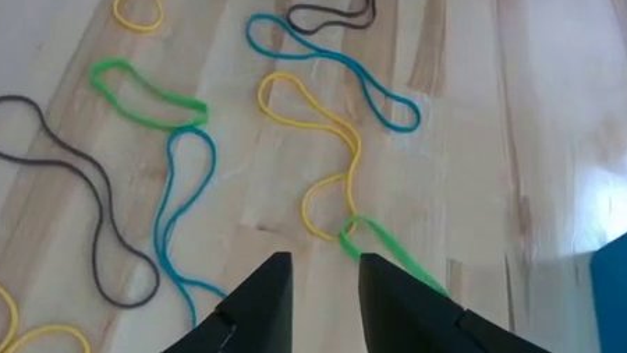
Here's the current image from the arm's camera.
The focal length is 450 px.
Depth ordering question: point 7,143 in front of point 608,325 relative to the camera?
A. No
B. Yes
B.
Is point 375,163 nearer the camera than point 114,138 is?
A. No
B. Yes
A.
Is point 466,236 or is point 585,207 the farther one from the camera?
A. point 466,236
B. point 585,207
B.
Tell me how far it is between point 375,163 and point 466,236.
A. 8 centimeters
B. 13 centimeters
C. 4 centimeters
A.
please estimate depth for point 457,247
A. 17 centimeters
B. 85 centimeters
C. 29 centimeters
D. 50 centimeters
C.
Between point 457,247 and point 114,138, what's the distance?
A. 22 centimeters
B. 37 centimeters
A.
